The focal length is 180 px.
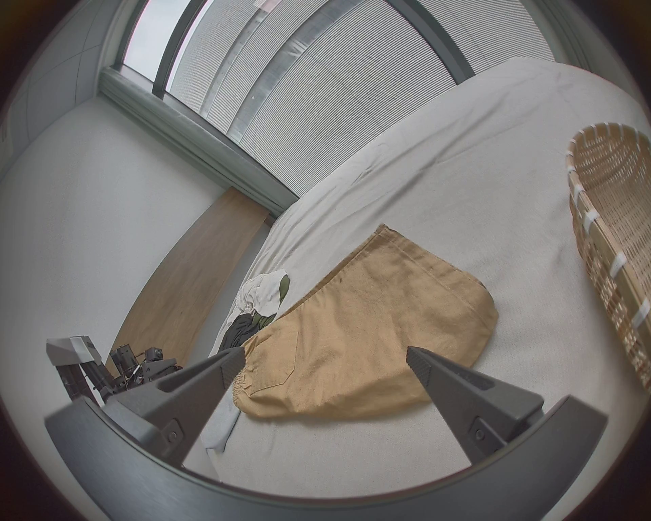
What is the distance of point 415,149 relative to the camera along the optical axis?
40.5cm

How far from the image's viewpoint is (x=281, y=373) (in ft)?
0.84

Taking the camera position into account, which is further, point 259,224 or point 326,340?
point 259,224

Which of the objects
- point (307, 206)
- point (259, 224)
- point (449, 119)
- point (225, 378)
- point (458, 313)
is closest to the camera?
point (225, 378)

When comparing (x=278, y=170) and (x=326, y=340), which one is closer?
(x=326, y=340)

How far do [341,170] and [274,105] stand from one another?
0.66m

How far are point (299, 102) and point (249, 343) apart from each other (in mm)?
1263

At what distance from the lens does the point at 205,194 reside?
1134mm

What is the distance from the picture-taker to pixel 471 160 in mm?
234

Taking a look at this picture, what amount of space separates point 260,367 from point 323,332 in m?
0.16

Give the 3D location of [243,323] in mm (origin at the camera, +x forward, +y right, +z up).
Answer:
(514, -262, -199)

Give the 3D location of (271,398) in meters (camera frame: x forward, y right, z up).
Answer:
(0.229, -0.085, -0.218)

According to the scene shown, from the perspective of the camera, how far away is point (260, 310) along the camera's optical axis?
521 millimetres

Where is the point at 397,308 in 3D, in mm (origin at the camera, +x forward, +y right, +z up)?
(201, 89, -58)

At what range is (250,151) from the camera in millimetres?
1155

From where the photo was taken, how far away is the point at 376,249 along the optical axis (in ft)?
1.00

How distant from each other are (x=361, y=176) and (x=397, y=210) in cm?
32.7

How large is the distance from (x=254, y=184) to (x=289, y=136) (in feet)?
1.38

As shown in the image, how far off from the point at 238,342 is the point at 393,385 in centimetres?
48.7

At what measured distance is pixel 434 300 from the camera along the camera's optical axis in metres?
0.16

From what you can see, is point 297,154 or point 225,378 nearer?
point 225,378

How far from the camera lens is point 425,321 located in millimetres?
156

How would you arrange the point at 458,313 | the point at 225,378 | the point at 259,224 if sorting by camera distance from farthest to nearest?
the point at 259,224
the point at 458,313
the point at 225,378
